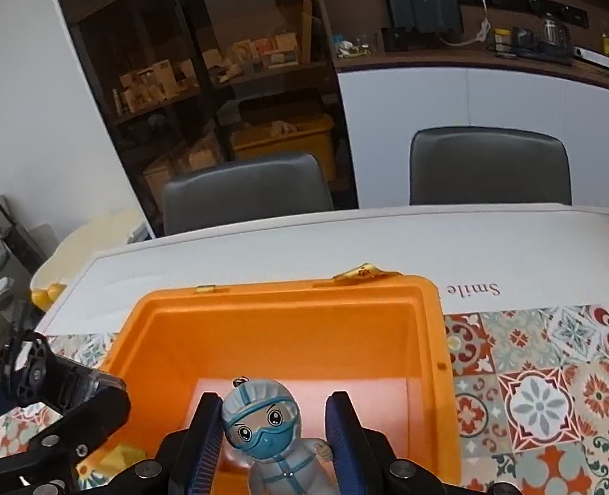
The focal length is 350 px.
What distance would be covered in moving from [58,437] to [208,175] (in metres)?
0.708

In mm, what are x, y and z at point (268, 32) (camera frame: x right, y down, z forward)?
(-115, -849, 1191)

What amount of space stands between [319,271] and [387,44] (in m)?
0.978

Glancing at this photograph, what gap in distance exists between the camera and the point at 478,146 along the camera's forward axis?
2.132 feet

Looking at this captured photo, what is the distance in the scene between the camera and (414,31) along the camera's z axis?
1.079 metres

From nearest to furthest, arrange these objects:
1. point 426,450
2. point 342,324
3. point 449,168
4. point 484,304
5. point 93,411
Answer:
point 93,411 < point 426,450 < point 342,324 < point 484,304 < point 449,168

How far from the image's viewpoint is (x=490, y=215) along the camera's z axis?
62.3 cm

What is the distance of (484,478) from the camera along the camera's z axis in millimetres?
256

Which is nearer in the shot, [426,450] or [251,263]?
[426,450]

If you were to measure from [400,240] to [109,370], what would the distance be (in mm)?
487

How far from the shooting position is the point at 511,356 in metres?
0.366

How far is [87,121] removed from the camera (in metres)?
1.415

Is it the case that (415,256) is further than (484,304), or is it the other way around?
(415,256)

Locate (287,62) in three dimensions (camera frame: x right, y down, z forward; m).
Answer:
(-0.045, -0.641, 1.099)

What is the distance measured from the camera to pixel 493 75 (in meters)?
0.889

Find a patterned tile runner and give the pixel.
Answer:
(584, 405)

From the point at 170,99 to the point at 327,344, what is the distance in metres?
1.145

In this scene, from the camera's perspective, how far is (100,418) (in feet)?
0.370
